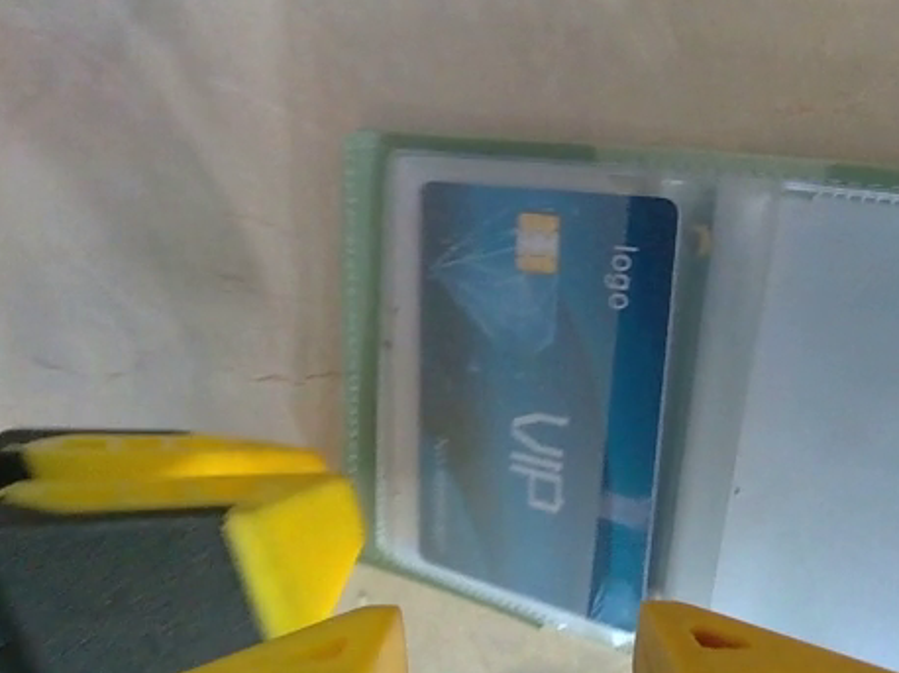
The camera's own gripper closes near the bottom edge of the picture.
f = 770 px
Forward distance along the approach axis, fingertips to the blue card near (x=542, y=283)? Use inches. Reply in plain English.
The approach-axis offset between the TCP and the blue card is 2.7 inches.
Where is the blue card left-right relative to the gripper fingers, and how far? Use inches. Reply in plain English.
The sideways correction needed to align the end effector with the blue card is 0.2 inches to the right.
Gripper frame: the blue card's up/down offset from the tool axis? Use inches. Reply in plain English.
The vertical component of the blue card's offset from the gripper axis, in the wrist image, is 0.8 inches up.
